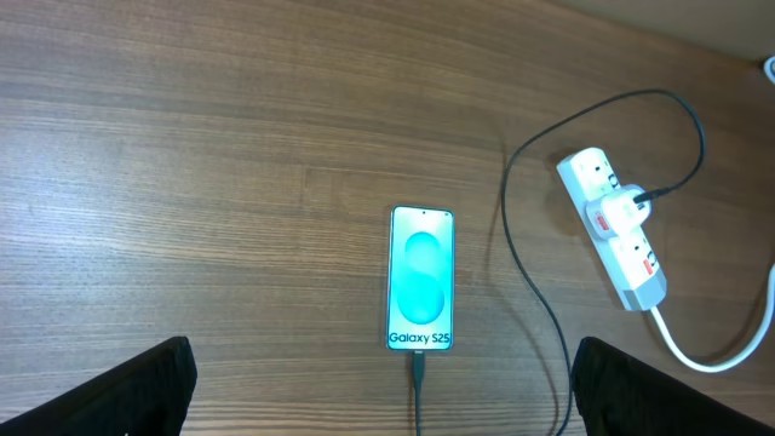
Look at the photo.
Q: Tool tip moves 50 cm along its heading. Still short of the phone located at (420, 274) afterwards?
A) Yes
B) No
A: B
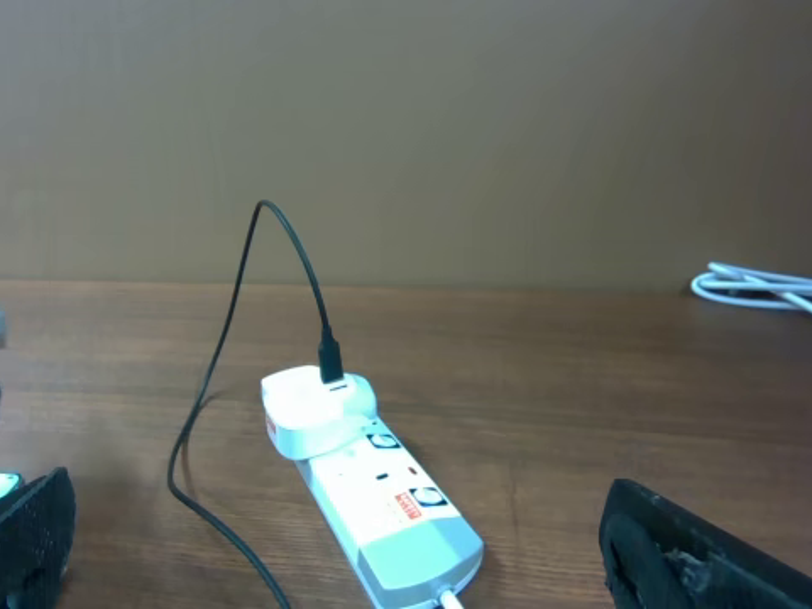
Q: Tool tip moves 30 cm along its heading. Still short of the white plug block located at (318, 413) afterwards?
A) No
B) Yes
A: A
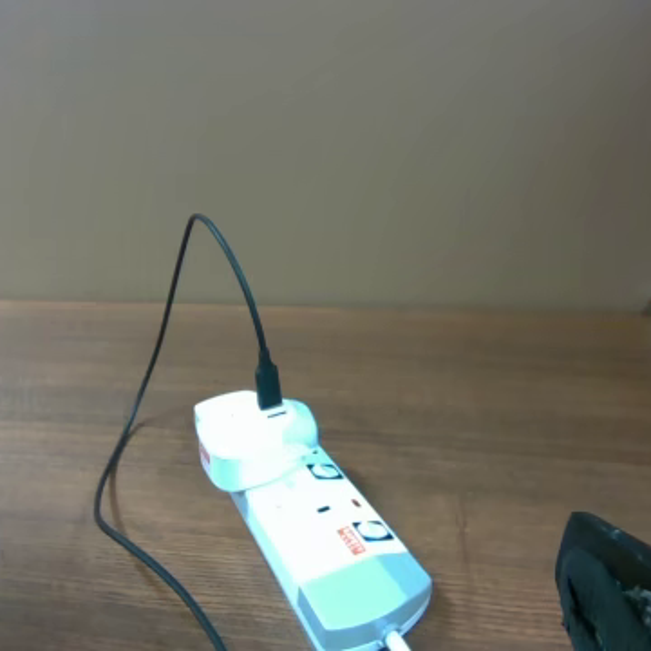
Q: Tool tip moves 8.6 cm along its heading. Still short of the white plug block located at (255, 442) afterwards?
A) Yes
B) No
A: A
